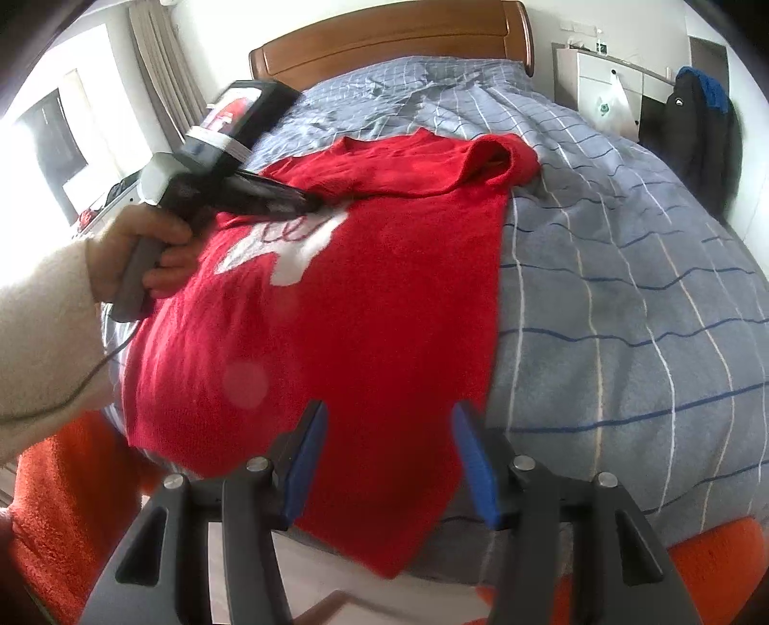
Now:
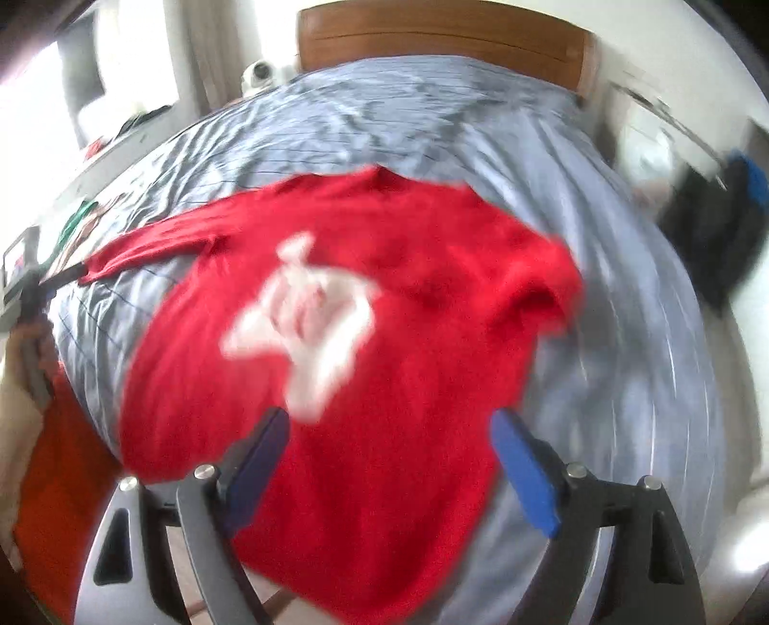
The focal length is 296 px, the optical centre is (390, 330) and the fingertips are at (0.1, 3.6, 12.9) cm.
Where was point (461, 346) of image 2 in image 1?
[433, 210]
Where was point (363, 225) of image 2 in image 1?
[335, 169]
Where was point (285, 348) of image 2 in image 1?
[272, 250]
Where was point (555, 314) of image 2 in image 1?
[517, 172]
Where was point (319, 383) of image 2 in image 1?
[304, 261]
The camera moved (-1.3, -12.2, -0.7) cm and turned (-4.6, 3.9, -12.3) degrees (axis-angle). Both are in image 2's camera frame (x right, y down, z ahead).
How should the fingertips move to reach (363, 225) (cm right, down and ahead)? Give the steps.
Match in image 1: (335, 169)
Lens distortion: too large to triangulate
Depth ≈ 30.9 cm
Right of the camera ≈ -3.0 cm
Down from the camera ≈ -11.5 cm
From the fingertips = (right, down, depth) - fingertips = (-3.0, -11.5, 30.9) - (0.1, 3.6, 12.9) = (-3.1, -15.1, 18.0) cm
Would closing now pinch that exact spot? no
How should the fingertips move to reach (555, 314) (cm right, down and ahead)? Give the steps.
Match in image 1: (517, 172)
Lens distortion: too large to triangulate
Depth ≈ 22.5 cm
Right of the camera ≈ 14.1 cm
Down from the camera ≈ -1.4 cm
From the fingertips = (right, down, depth) - fingertips = (14.1, -1.4, 22.5) - (0.1, 3.6, 12.9) = (14.0, -5.0, 9.6) cm
Would closing now pinch that exact spot? no
